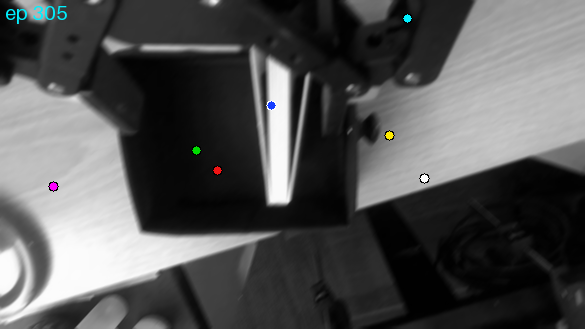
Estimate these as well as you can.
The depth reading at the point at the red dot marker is thirty centimetres.
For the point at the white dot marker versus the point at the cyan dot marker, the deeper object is the point at the white dot marker.
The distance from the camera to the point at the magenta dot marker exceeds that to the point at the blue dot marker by twelve centimetres.
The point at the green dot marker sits twenty-nine centimetres from the camera.
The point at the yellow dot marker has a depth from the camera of twenty-nine centimetres.
